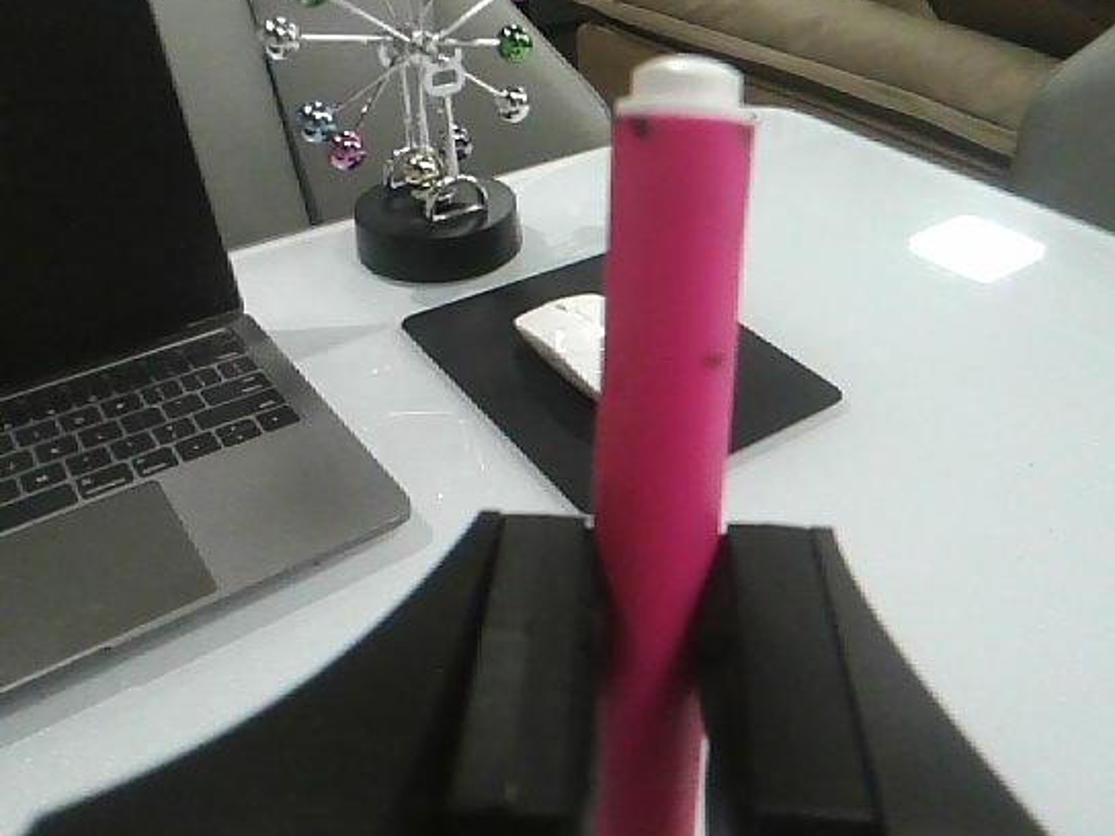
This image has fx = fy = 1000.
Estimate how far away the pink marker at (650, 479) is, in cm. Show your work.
Real size ≈ 1.3 cm
Edge pixels: (595, 475), (722, 485)
Apparent size = √((722 − 595)² + (485 − 475)²) = 127 px
Depth = focal length × real size / apparent size = 1000 × 1.3 / 127 = 10.2 cm
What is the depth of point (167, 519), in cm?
43.3
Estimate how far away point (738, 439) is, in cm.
49.4
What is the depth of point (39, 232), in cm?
50.0
